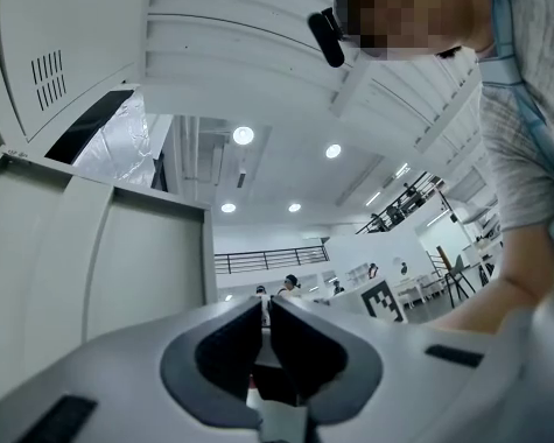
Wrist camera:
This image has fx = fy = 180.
Distance of pixel (350, 63) from the lens? No need to be exact. Say it as you would aloud.
one hundred twenty-four centimetres
How far is pixel (166, 90) located from pixel (138, 141)? No need to be exact. Say it as you would aloud.
one hundred five centimetres
For this image, determine the depth of pixel (292, 113). No need to be exact. Say it as you would aloud.
one hundred fifty-seven centimetres
Calculate the distance from pixel (388, 103) to pixel (292, 113). No need to be exact. Say it as you would aloud.
one hundred eighteen centimetres
distance from camera to pixel (166, 90)? No need to be exact. Say it as you would aloud.
one hundred eight centimetres
Need depth of pixel (214, 148) from the camera. No need to be exact. Say it as you would aloud.
three hundred forty centimetres
I'd like to know the distance between pixel (183, 105) and pixel (350, 63). No need to be exact. Say it as you would aloud.
one hundred fifty-four centimetres
